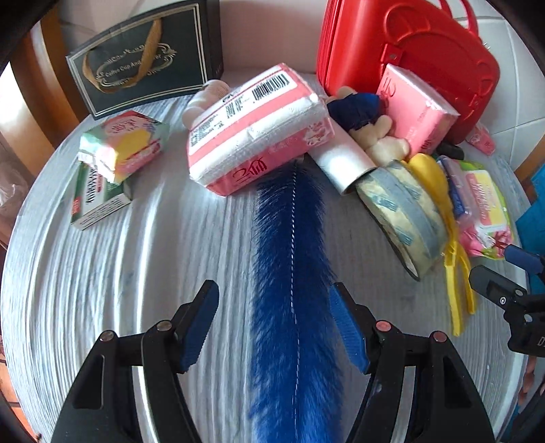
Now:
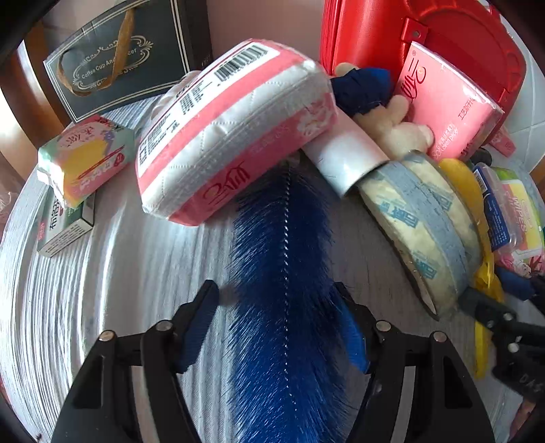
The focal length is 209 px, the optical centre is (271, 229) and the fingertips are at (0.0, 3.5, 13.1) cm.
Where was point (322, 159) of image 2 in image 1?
[322, 160]
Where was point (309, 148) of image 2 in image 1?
[311, 151]
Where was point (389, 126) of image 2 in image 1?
[375, 139]
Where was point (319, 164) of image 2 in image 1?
[320, 163]
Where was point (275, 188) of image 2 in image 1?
[285, 177]
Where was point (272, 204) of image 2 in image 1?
[282, 188]
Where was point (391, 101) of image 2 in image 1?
[378, 120]
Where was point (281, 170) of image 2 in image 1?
[290, 165]
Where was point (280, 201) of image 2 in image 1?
[288, 186]
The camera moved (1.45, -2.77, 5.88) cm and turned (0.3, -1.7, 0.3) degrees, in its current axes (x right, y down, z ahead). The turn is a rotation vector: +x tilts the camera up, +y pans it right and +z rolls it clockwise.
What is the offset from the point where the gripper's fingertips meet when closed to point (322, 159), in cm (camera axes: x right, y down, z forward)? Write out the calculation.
Match in image 1: (322, 160)
Lens distortion: small
Without the rotation = (322, 160) rotated by (-0.3, 1.7, -0.3) degrees = (328, 160)
Shift in x = 328 - 322 = 6 px, too small to triangulate
Estimated depth ≈ 13.6 cm
Right of the camera ≈ 3.5 cm
Down from the camera ≈ -4.9 cm
From the fingertips = (right, down, depth) - fingertips = (3.5, -4.9, 13.6) - (0.0, 3.5, 13.1) = (3.5, -8.4, 0.5) cm
Between the fingers? no
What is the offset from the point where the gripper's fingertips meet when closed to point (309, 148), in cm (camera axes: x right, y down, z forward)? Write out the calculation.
Match in image 1: (311, 151)
Lens distortion: small
Without the rotation = (311, 151) rotated by (-0.3, 1.7, -0.3) degrees = (317, 152)
Shift in x = 317 - 309 = 8 px, too small to triangulate
Estimated depth ≈ 14.0 cm
Right of the camera ≈ 2.7 cm
Down from the camera ≈ -5.8 cm
From the fingertips = (right, down, depth) - fingertips = (2.7, -5.8, 14.0) - (0.0, 3.5, 13.1) = (2.7, -9.3, 0.9) cm
Between the fingers? no
